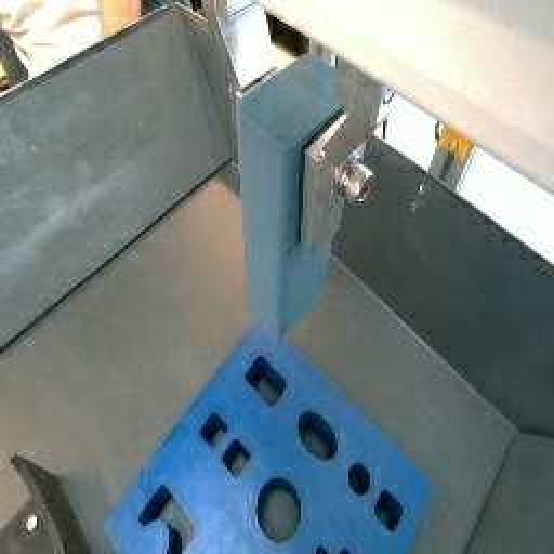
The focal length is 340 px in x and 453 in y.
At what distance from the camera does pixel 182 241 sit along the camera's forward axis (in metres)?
0.53

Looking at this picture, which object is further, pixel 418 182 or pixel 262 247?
pixel 418 182

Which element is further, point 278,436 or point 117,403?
point 117,403

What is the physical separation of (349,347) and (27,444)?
40.4 cm

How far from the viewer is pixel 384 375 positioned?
43.1cm

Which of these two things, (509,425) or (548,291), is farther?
(509,425)

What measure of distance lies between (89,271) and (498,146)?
1.760ft

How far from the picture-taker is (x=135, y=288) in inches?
19.32

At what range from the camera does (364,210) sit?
0.45 m

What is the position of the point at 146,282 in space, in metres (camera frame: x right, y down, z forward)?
(-0.183, 0.006, 0.496)

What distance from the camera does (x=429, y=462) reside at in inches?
15.14

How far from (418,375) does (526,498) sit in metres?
0.14

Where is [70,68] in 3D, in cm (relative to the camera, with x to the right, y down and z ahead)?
(-28.8, -22.5, 48.1)

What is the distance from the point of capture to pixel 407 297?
447 millimetres

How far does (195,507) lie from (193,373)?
0.447 feet

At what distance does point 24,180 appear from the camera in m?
0.46

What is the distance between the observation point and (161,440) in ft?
1.30
